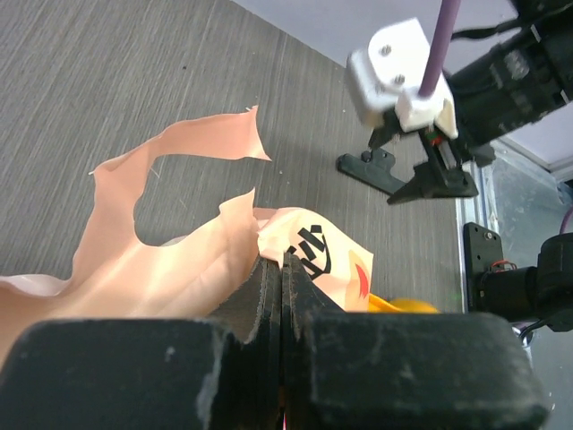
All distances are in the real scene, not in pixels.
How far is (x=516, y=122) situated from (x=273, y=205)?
205mm

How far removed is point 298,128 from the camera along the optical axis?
38.8 centimetres

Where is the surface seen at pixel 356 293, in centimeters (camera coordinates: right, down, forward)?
(3.3, 3.6, 16.6)

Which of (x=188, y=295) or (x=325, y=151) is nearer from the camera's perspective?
(x=188, y=295)

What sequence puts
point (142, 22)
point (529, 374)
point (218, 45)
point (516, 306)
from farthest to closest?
point (516, 306) → point (218, 45) → point (142, 22) → point (529, 374)

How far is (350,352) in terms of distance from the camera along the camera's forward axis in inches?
1.27

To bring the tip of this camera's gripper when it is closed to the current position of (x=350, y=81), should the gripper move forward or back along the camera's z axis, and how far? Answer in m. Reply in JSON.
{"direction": "forward", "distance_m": 0.054}

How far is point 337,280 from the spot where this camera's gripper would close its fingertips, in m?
0.030

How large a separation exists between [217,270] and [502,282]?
391 mm

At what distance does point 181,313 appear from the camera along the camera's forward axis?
151 millimetres

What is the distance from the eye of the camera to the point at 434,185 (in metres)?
0.235

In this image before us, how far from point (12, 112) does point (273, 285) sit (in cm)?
26.7

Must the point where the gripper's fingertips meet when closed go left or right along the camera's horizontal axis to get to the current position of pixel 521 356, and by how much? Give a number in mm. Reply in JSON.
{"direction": "right", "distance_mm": 26}

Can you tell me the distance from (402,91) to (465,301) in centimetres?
34.1

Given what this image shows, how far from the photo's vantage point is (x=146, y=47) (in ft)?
1.073

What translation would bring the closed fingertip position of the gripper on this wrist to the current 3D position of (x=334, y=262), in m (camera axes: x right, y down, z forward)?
(0.025, 0.002, 0.013)

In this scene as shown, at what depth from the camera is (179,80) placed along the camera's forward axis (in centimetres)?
33.3

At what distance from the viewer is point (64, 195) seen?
255mm

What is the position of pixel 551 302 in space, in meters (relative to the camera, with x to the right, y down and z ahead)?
(0.269, 0.087, 0.354)

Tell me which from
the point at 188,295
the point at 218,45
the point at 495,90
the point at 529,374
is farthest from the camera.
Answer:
the point at 218,45

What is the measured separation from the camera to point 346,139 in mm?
420

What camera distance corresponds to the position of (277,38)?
41.7 cm

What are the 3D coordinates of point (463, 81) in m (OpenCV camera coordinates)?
(0.121, -0.093, 0.239)

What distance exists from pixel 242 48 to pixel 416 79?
0.256 m

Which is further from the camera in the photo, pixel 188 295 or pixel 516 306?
pixel 516 306

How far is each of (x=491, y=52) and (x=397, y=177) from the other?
222mm

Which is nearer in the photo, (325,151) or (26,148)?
(26,148)
